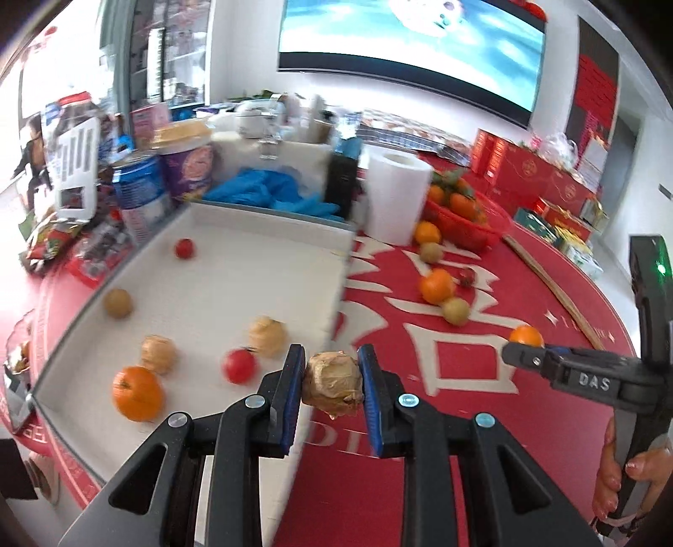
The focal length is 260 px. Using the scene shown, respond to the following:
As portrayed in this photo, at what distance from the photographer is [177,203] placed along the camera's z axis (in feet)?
0.880

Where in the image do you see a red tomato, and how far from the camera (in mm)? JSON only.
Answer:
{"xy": [238, 365], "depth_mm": 153}

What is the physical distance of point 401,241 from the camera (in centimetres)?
30.6

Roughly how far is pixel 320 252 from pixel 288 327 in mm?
105

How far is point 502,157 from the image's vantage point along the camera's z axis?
3.462 ft

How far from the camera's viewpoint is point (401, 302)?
241mm

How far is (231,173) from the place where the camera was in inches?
11.83

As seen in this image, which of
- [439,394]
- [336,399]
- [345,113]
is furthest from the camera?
[345,113]

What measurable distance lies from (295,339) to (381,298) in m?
0.092

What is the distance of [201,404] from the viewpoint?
0.482 feet

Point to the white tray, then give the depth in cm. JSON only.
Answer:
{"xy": [261, 252], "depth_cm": 26.7}

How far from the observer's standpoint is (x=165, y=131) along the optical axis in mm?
208

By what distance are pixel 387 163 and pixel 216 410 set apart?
273mm

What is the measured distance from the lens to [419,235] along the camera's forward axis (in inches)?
11.80

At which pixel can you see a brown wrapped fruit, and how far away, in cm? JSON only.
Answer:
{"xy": [332, 383], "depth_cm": 9.6}

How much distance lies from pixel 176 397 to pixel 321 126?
0.306 metres

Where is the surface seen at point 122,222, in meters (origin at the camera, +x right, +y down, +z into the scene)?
(-0.278, -0.087, 0.256)

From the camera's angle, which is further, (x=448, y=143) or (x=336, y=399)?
(x=448, y=143)

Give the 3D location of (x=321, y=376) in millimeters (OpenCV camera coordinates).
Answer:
(-3, 35, 97)

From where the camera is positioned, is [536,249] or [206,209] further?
[536,249]
